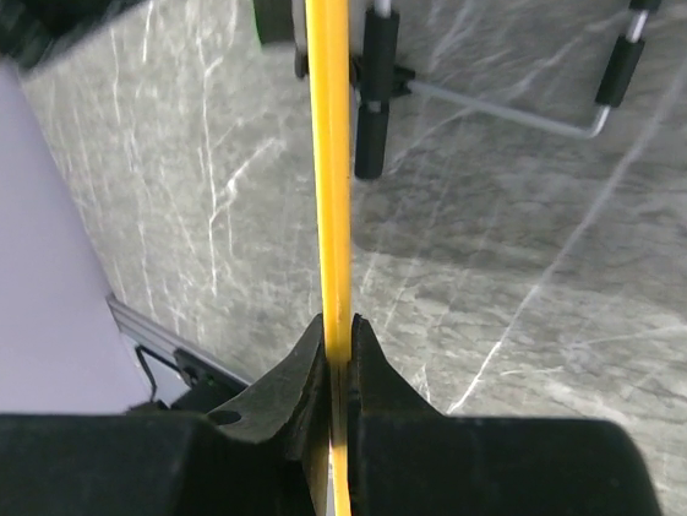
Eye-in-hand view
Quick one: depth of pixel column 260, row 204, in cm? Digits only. 40.9
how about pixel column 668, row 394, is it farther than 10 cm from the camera Yes.
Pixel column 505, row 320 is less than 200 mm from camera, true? No.
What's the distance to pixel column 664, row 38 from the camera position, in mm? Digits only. 184
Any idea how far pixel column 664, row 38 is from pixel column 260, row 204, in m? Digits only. 0.301
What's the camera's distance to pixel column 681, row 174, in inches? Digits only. 7.9
